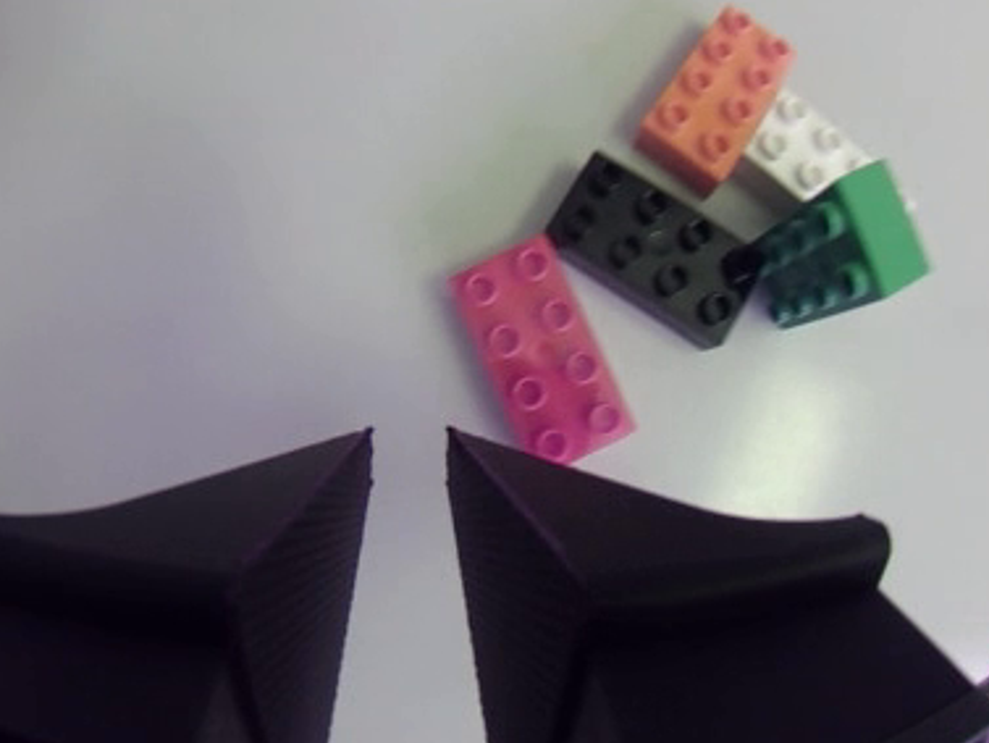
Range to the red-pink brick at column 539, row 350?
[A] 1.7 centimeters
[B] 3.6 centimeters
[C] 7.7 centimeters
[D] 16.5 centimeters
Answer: [D]
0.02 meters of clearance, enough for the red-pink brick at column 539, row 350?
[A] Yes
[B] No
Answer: [B]
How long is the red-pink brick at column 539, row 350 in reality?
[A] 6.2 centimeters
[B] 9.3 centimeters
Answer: [A]
